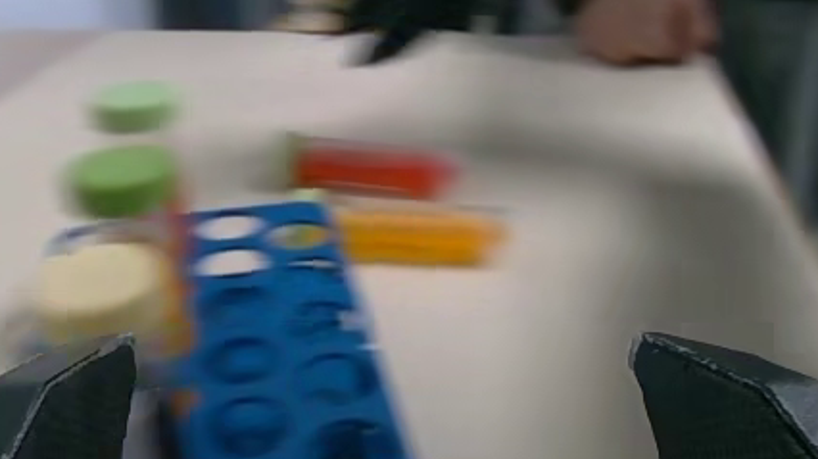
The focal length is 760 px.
The cap near (127,108) — real length?
Answer:
3.3cm.
